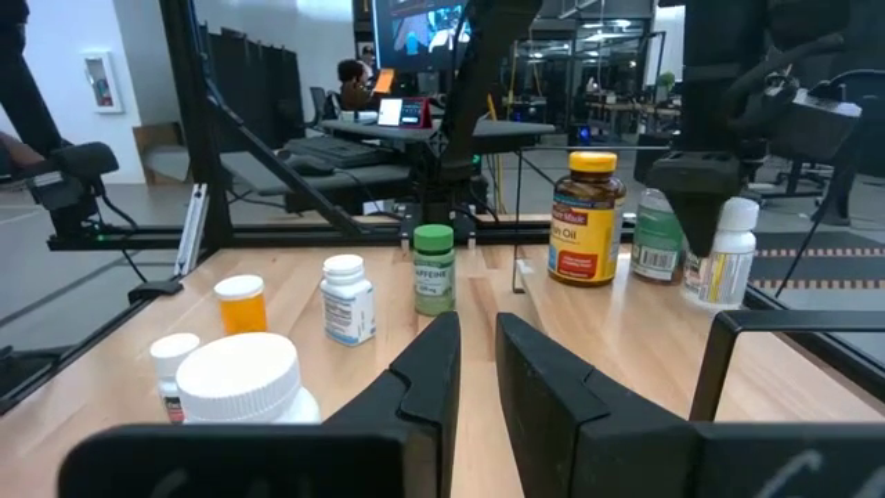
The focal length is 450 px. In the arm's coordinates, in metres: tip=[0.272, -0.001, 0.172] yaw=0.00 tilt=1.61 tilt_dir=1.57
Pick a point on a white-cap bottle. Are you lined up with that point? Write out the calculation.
White-cap bottle: at (716, 274)
Where the gripper would land if it went straight down: below the picture
Error right in the picture ≈ 0.241 m
Error up in the picture ≈ 0.279 m
Picture right, in the arm's axes = (cos(yaw), sin(yaw)) = (cos(0.00), sin(0.00)) = (1.000, 0.000)
Picture up, in the arm's axes = (-sin(yaw), cos(yaw)) = (0.000, 1.000)
Move = error right * picture right + error up * picture up = 0.241 * (1.000, 0.000) + 0.279 * (0.000, 1.000) = (0.241, 0.279) m
Goal = tip + move = (0.272, -0.001) + (0.241, 0.279) = (0.513, 0.278) m
Length of the move = sqrt(0.241^2 + 0.279^2) = 0.369 m
Lined up (within 0.02 m)? 0.369 >= 0.02, so no
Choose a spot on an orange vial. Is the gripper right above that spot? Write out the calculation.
Orange vial: at (238, 289)
Where the gripper would land if it went straight down: below the picture
Error right in the picture ≈ -0.204 m
Error up in the picture ≈ 0.299 m
Picture right, in the arm's axes = (cos(yaw), sin(yaw)) = (cos(0.00), sin(0.00)) = (1.000, 0.000)
Picture up, in the arm's axes = (-sin(yaw), cos(yaw)) = (0.000, 1.000)
Move = error right * picture right + error up * picture up = -0.204 * (1.000, 0.000) + 0.299 * (0.000, 1.000) = (-0.204, 0.299) m
Goal = tip + move = (0.272, -0.001) + (-0.204, 0.299) = (0.068, 0.298) m
Length of the move = sqrt((-0.204)^2 + 0.299^2) = 0.362 m
Lined up (within 0.02 m)? 0.362 >= 0.02, so no
